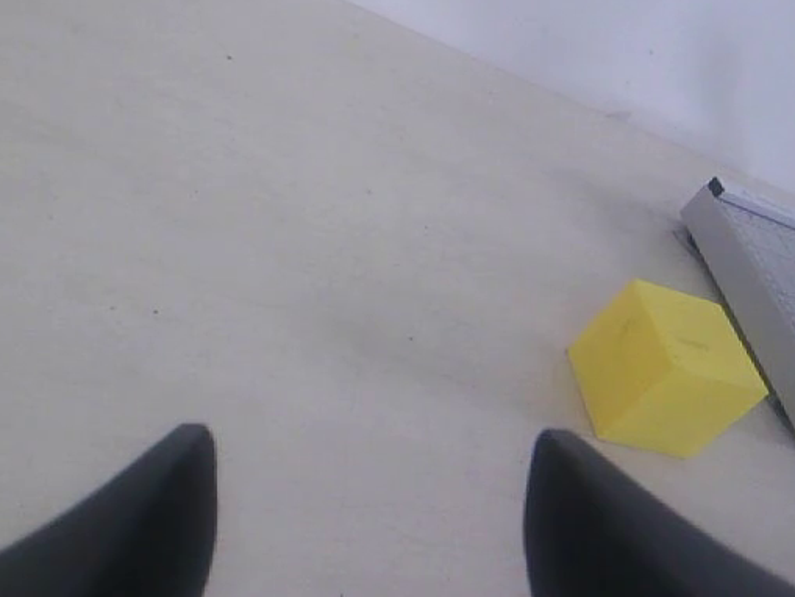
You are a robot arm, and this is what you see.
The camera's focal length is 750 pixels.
If the fingers spread to 6 in, is the yellow cube located at (666, 375) narrow enough for them? yes
Would moving the yellow cube located at (666, 375) left or right bring it to the horizontal centre of the image? left
